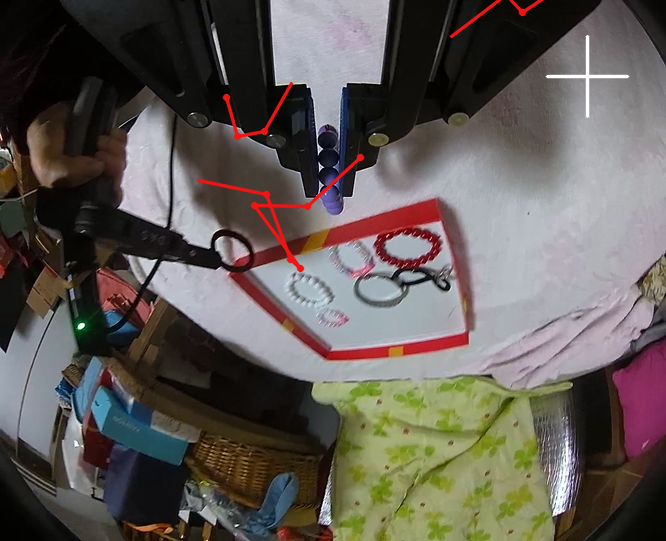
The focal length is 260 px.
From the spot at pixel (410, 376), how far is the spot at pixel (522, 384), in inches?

11.4 in

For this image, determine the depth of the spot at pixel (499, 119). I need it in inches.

6.0 in

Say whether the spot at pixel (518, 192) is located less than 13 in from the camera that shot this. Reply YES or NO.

YES

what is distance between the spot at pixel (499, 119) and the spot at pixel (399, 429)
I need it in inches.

33.5 in

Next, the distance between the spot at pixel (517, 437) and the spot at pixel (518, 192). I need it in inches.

32.4 in

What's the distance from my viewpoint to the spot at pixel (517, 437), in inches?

19.5 in

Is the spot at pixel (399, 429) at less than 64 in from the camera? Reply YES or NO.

YES

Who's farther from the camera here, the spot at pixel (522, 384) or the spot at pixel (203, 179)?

the spot at pixel (522, 384)

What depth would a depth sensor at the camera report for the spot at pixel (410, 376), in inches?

22.4 in

